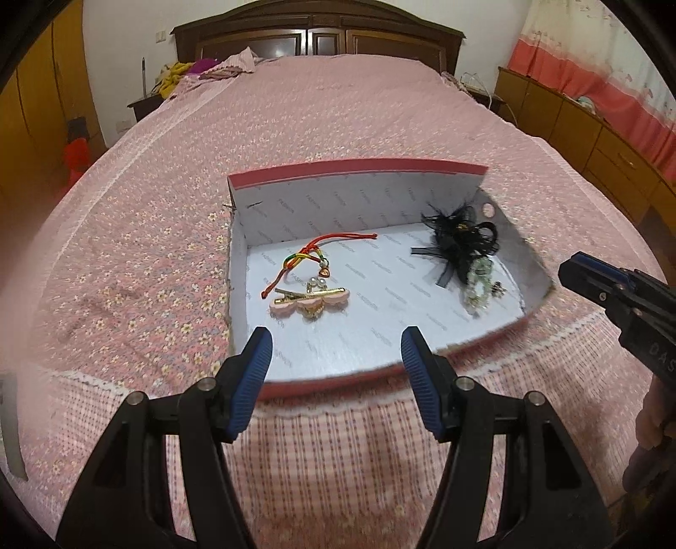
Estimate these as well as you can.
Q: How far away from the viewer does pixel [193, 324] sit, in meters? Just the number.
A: 0.200
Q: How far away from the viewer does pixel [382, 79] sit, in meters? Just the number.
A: 0.932
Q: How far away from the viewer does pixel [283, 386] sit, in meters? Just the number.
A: 0.142
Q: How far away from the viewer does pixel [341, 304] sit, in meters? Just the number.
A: 0.222
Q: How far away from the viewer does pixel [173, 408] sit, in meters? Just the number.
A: 0.063
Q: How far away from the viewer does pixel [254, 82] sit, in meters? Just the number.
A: 0.879
